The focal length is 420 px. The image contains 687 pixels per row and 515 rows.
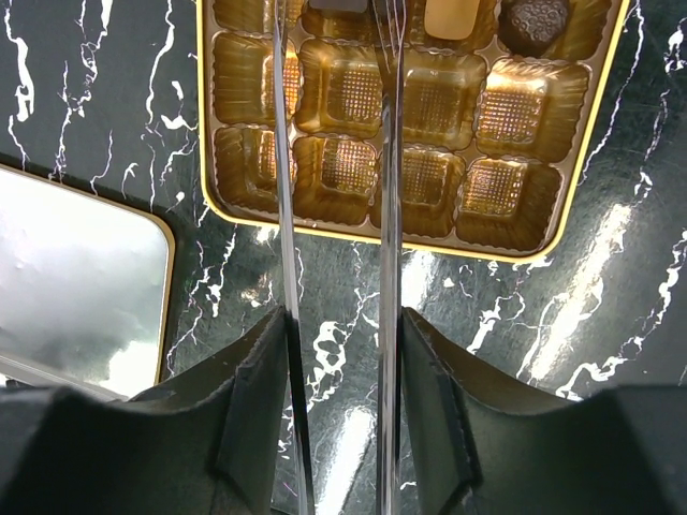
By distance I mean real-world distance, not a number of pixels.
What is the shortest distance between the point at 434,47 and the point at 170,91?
16.3 centimetres

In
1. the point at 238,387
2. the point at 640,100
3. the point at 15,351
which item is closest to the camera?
the point at 238,387

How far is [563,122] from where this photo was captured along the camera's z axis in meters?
0.20

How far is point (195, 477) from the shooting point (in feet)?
0.20

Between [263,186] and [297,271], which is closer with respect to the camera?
[263,186]

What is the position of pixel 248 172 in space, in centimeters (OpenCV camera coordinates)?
(-5.7, -5.2, 24.2)

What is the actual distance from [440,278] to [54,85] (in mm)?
283

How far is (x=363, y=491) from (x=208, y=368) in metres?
0.31

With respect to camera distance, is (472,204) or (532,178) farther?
(472,204)

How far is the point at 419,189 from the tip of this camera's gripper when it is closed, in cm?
12.3

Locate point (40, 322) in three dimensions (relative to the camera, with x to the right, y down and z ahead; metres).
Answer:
(-0.254, 0.050, 0.343)

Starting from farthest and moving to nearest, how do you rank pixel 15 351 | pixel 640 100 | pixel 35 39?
pixel 15 351 > pixel 35 39 > pixel 640 100

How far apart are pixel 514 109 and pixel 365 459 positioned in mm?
274

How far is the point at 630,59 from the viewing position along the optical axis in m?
0.21

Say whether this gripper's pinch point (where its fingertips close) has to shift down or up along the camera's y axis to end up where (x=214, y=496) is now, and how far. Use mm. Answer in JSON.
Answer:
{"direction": "down", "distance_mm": 20}

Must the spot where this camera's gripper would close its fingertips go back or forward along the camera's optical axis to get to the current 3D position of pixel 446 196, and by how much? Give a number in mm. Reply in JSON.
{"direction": "forward", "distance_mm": 95}

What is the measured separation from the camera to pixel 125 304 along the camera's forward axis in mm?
321

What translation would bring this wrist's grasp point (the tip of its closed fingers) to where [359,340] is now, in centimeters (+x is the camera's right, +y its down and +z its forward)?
(1.0, 3.6, 14.9)

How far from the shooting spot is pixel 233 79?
215 millimetres

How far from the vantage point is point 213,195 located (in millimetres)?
222

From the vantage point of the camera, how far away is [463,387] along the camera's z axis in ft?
0.25

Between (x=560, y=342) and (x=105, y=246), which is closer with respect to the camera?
(x=560, y=342)

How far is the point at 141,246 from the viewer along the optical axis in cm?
29.9

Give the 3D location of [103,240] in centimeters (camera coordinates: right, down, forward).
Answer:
(-17.8, -1.5, 30.3)

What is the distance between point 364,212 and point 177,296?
16.9 cm

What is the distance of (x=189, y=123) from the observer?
266mm

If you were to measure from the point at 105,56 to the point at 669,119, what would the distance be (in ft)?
1.08
